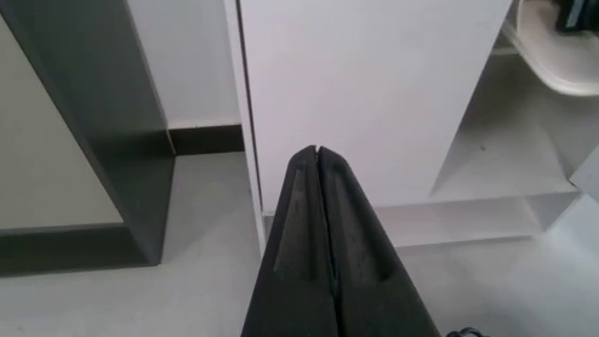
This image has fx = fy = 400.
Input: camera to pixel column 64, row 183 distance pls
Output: Looks like 43.9 cm.
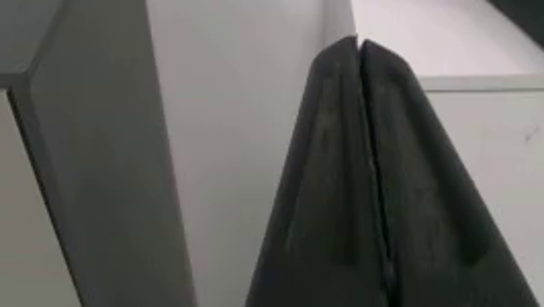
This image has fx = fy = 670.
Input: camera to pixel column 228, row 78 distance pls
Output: Looks like 65.1 cm.
